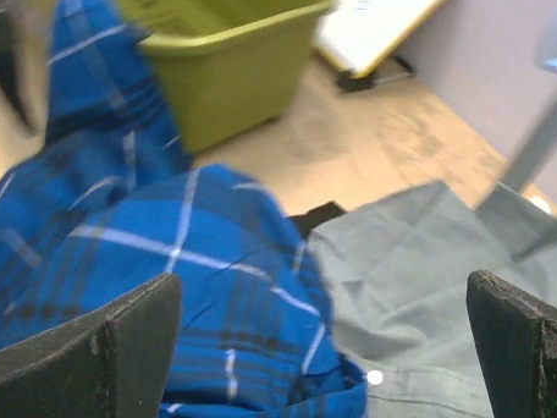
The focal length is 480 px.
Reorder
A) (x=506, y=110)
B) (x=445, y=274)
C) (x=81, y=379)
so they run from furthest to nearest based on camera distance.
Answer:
(x=506, y=110) > (x=445, y=274) > (x=81, y=379)

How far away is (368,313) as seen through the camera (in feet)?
1.380

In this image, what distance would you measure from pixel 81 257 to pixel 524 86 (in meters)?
0.596

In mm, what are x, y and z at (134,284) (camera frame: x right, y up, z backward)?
(-81, -43, -279)

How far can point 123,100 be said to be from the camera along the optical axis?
42.5 cm

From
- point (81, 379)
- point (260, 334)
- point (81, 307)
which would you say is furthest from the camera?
point (260, 334)

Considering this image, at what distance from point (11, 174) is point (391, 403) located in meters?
0.345

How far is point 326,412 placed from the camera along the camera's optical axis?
25.3 centimetres

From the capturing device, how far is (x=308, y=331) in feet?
1.041

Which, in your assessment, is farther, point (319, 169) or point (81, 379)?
point (319, 169)

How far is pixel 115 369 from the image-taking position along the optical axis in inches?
4.13

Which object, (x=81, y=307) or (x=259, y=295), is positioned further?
(x=259, y=295)

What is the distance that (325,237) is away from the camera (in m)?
0.462

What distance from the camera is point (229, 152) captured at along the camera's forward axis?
0.572 metres

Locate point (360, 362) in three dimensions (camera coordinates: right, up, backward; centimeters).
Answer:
(6.8, -12.5, -38.3)

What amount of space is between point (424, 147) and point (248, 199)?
36.6 cm

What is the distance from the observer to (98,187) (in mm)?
387

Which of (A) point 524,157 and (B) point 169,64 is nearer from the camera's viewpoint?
(A) point 524,157

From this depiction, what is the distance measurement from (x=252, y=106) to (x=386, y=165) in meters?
0.189

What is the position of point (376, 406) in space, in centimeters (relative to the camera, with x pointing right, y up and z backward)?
(7.6, -15.2, -35.7)

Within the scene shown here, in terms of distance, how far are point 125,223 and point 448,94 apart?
0.584m

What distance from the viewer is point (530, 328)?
9.6cm
